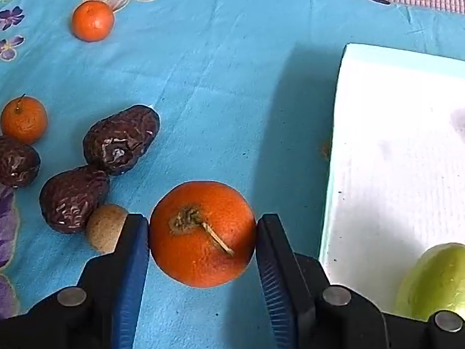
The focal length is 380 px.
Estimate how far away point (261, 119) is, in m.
0.238
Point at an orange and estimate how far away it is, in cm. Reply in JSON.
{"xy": [201, 228], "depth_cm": 10.4}
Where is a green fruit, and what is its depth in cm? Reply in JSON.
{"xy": [444, 279], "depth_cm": 11.8}
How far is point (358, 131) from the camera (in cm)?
21.8
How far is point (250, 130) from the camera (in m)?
0.232
